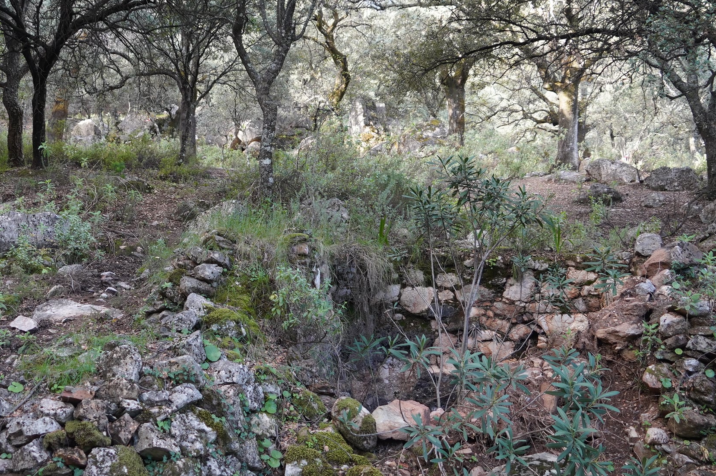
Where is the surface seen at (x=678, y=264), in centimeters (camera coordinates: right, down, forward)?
(268, 23, 564)

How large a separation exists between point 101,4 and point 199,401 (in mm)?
6864

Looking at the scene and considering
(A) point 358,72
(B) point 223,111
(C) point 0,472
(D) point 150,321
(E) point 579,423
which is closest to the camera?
(C) point 0,472

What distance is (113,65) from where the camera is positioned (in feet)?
33.4

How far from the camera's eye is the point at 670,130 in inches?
930

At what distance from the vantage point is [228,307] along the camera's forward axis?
193 inches

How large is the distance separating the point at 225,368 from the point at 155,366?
0.51 metres

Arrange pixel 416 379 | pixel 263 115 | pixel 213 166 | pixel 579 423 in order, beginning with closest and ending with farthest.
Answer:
pixel 579 423, pixel 416 379, pixel 263 115, pixel 213 166

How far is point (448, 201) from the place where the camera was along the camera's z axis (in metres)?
5.38

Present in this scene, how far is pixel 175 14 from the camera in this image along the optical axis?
31.4ft

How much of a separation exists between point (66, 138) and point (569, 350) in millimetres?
13654

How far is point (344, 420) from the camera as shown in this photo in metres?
4.32

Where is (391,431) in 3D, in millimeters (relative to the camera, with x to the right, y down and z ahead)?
(217, 1410, 4519)

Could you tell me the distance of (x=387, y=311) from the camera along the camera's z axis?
626 centimetres

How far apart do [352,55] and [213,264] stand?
13.0m

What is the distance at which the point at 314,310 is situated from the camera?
509 cm

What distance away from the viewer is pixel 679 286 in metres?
5.20

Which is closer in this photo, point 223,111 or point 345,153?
point 345,153

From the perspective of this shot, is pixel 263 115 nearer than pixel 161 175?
Yes

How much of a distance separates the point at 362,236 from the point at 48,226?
3276mm

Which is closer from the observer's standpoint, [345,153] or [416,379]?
[416,379]

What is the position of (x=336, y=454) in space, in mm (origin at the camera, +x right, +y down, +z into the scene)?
(-159, 1402, 3966)

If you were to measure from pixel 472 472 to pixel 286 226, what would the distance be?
311cm
